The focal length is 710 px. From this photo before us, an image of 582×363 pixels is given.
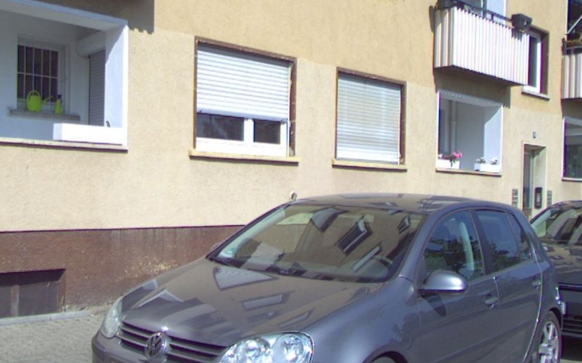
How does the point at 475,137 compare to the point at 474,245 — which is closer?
the point at 474,245

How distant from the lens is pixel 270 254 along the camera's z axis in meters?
4.79

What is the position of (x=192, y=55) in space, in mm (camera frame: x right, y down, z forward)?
(-1215, -1487, 8597)

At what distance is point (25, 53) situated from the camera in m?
8.16

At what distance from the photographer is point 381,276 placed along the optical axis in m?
4.18

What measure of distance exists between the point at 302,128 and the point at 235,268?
5999mm

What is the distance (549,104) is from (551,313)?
11857 mm

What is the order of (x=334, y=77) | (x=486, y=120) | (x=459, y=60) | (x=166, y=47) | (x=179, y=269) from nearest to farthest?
(x=179, y=269), (x=166, y=47), (x=334, y=77), (x=459, y=60), (x=486, y=120)

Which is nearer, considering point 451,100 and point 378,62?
point 378,62

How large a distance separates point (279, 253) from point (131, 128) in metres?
3.75

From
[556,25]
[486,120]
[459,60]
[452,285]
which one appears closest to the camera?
[452,285]

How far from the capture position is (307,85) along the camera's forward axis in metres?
10.3

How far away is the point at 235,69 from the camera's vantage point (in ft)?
30.6

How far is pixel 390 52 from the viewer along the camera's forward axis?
471 inches

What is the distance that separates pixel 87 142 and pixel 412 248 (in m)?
4.28

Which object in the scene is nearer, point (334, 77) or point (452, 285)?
point (452, 285)

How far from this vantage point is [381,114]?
1192cm

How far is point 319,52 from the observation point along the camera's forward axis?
34.6 feet

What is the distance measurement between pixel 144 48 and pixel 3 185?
2339mm

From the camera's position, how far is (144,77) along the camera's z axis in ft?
26.3

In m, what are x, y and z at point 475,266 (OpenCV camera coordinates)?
(1.21, 0.55, 5.03)

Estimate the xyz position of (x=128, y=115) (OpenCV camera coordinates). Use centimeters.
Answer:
(-185, -73, 787)

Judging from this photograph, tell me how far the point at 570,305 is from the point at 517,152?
8.87m
